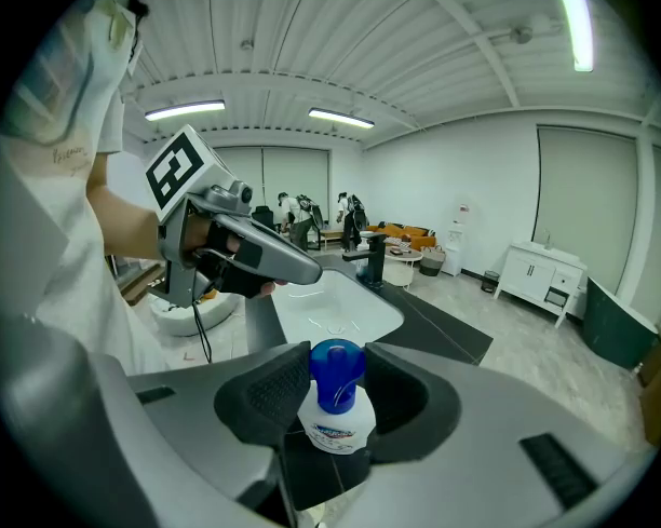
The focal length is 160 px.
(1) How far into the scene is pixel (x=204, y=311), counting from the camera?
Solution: 1.31 meters
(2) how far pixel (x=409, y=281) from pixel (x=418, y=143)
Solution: 3.09 meters
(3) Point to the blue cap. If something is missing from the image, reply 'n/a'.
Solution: (x=336, y=373)
